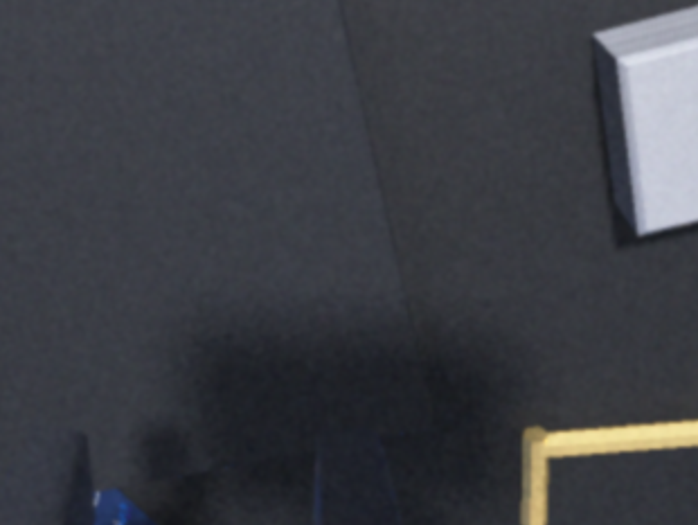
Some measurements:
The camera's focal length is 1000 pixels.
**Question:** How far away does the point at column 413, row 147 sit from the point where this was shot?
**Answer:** 0.224m.

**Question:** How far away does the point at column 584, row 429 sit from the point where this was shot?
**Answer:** 0.266m.

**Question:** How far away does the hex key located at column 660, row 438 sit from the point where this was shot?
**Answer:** 0.262m.

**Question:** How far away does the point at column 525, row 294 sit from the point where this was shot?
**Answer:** 0.245m.

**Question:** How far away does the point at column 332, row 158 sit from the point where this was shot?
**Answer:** 0.193m.

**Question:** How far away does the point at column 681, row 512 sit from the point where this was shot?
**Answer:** 0.283m.

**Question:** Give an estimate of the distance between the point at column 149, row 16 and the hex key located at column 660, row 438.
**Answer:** 0.168m.

